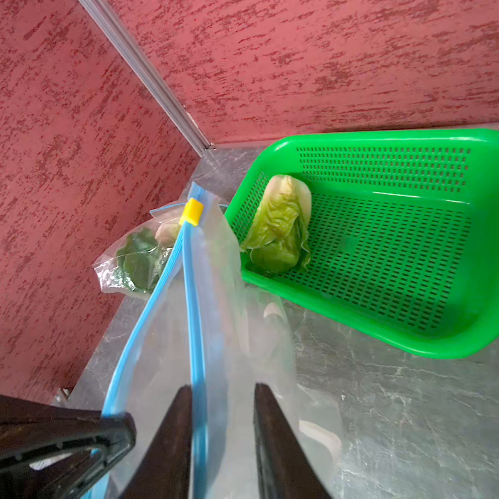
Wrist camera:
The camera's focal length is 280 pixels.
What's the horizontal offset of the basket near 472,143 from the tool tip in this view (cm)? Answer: Around 30.3 cm to the right.
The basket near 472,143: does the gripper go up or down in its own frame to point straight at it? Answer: You'd move up.
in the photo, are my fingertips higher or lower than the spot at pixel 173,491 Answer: In the photo, the fingertips appear higher than the spot at pixel 173,491.
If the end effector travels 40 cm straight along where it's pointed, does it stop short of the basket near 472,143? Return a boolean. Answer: False
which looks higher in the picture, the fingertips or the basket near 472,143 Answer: The basket near 472,143 is higher in the picture.
